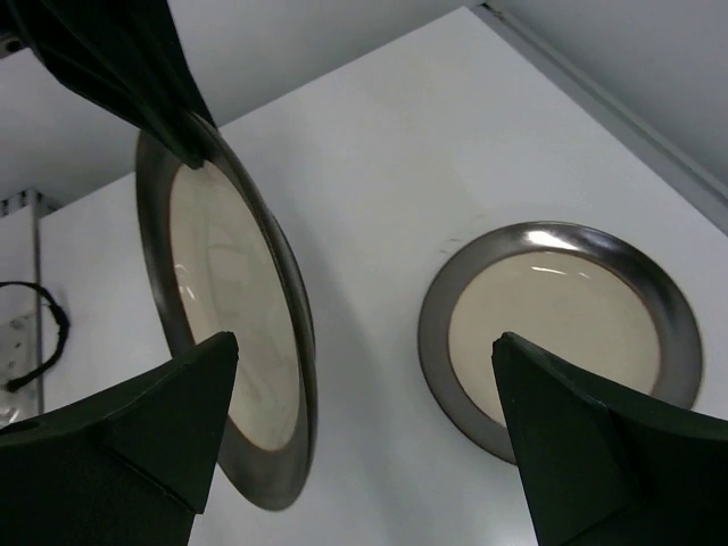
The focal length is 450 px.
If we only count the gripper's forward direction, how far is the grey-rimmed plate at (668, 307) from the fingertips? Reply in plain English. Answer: Around 14.1 centimetres to go.
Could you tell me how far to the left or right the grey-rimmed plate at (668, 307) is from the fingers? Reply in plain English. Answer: 25.2 centimetres to the right, approximately.
